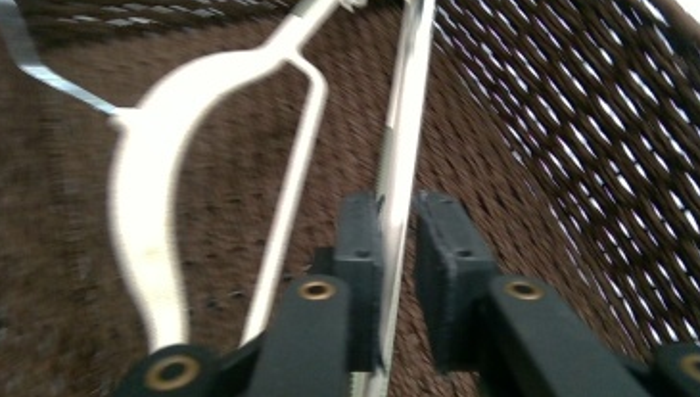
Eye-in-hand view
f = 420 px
What distance separates pixel (231, 79) from the camera? Answer: 17.4 centimeters
How far does pixel (196, 294) lie from the point of view of this shot? Answer: 20.1 centimeters
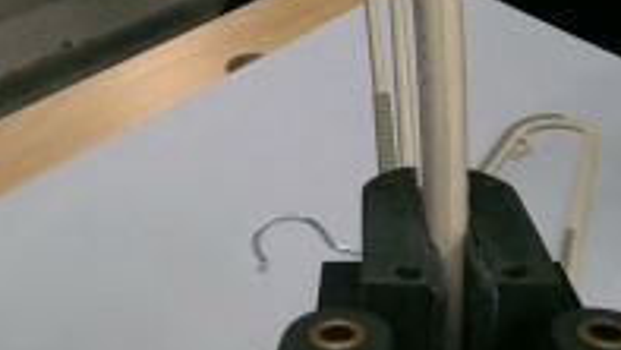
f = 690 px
What distance separates pixel (502, 168) from the camera? Answer: 51.2 centimeters
How far does pixel (80, 168) lie from the point of view of this shot? Answer: 49.0 centimeters
